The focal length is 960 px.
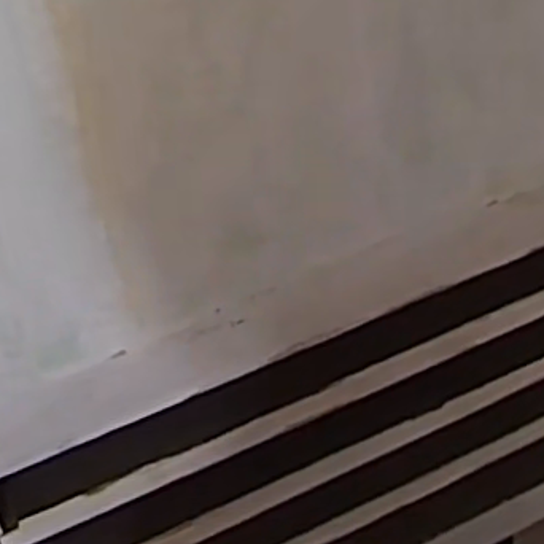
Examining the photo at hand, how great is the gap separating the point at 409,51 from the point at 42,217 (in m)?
0.212

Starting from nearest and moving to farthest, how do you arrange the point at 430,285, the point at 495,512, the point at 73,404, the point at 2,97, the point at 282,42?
the point at 2,97, the point at 282,42, the point at 73,404, the point at 430,285, the point at 495,512

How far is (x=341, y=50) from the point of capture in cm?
50.6

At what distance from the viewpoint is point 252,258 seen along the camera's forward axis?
558mm

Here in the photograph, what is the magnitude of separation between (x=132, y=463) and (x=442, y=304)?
0.231 m

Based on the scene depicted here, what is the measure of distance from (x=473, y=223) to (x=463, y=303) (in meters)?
0.070

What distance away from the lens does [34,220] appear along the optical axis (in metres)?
0.481

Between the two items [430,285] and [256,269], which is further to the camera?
[430,285]

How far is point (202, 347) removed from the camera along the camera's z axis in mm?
575

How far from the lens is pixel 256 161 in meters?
0.525

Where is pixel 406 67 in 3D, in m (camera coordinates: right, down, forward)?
(0.072, -0.109, 0.527)

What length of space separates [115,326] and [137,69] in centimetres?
14.6

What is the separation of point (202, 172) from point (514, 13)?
19.8 cm

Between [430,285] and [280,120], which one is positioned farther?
[430,285]

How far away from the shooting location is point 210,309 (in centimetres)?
56.3

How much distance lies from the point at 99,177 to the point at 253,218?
0.322 feet

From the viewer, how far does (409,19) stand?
1.693ft

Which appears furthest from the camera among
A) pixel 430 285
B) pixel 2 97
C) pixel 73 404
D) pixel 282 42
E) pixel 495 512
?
pixel 495 512

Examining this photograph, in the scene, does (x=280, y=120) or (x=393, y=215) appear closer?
(x=280, y=120)

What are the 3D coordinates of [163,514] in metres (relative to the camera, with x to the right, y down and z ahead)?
(-0.076, 0.169, 0.662)

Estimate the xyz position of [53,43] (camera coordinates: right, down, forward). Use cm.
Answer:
(-9.7, -10.1, 44.0)

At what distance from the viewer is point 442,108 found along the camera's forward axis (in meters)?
0.553

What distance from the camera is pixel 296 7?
48.5 cm
